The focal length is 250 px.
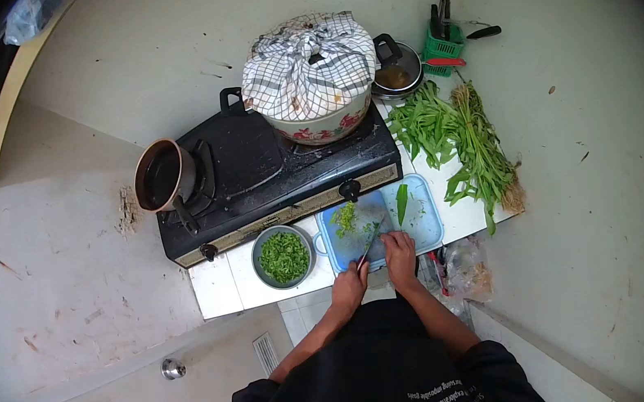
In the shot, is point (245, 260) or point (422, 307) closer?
point (422, 307)

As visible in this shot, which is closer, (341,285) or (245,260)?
(341,285)

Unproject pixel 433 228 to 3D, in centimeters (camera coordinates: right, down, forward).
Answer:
(29.4, 6.9, 61.9)

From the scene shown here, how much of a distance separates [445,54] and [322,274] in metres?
0.736

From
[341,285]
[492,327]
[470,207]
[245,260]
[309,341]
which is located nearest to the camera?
[309,341]

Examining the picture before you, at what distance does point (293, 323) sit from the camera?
1.488 metres

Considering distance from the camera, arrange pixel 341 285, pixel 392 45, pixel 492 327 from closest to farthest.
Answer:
1. pixel 392 45
2. pixel 341 285
3. pixel 492 327

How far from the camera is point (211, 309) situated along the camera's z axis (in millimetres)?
718

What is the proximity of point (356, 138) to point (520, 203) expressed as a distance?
0.497 meters

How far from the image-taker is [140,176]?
575 millimetres

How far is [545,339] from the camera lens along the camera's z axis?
0.475 meters

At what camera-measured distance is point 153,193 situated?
0.614 m

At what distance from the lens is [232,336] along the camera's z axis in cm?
91.4

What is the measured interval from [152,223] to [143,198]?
12.0 centimetres

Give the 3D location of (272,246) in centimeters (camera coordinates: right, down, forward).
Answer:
(-13.1, 11.9, 64.9)

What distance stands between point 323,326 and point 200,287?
1.580 ft

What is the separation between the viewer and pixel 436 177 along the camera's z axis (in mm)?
651

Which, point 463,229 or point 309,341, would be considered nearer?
point 309,341

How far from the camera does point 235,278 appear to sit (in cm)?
70.9

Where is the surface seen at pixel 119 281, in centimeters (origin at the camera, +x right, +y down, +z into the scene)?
(-52.0, 18.4, 46.2)

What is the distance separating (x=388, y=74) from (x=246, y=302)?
0.825 metres

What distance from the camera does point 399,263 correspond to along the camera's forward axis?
53.6 cm

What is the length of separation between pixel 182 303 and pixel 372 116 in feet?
2.529
